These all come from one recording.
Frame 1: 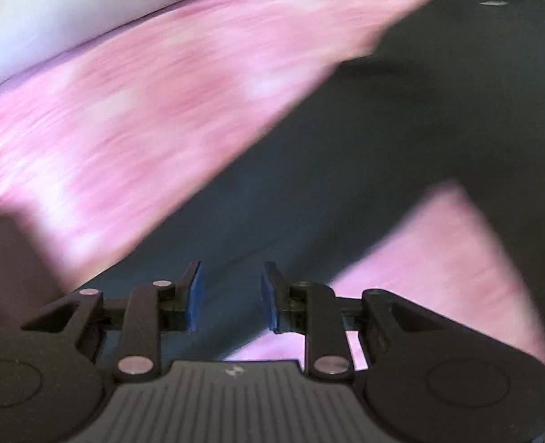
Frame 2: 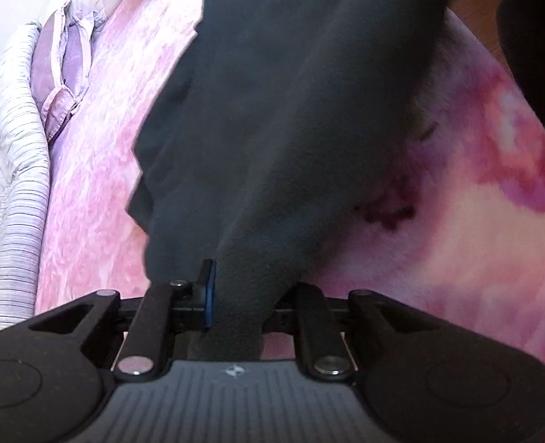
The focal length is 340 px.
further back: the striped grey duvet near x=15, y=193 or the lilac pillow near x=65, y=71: lilac pillow
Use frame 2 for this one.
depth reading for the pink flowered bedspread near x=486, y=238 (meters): 0.119
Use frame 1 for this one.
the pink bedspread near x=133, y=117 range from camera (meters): 0.329
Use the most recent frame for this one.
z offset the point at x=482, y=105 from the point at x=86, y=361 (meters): 0.073
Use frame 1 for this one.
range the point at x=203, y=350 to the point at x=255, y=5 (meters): 0.398
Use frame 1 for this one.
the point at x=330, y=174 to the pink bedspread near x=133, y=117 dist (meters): 0.219
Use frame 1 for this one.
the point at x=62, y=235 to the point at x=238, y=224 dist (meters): 0.178
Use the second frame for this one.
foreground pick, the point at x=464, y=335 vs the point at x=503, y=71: point at x=464, y=335
